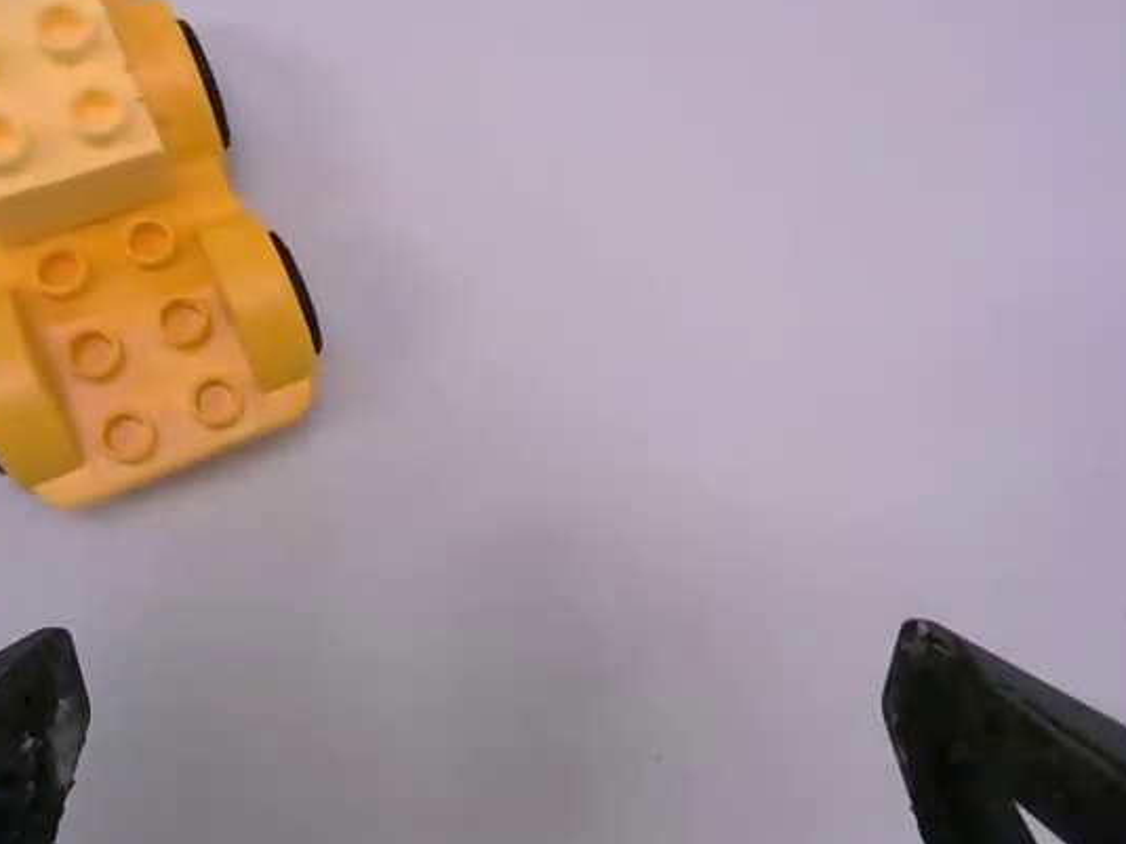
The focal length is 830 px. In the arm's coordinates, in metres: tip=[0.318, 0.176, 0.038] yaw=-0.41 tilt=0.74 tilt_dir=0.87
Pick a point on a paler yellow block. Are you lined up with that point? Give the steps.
Paler yellow block: pixel (34, 99)
Spot straight below the gripper: (395, 635)
Offset right in the picture ≈ -0.066 m
Offset up in the picture ≈ 0.088 m
Picture right, in the arm's axes = (cos(yaw), sin(yaw)) = (cos(-0.41), sin(-0.41)) = (0.917, -0.399)
Picture up, in the arm's axes = (-sin(yaw), cos(yaw)) = (0.399, 0.917)
Move = offset right × picture right + offset up × picture up = -0.066 × (0.917, -0.399) + 0.088 × (0.399, 0.917) = (-0.025, 0.107) m
Target = tip + move = (0.318, 0.176) + (-0.025, 0.107) = (0.293, 0.283) m
Distance to move = √((-0.025)² + 0.107²) = 0.110 m
Lined up (within 0.02 m)? 0.110 ≥ 0.02, so no
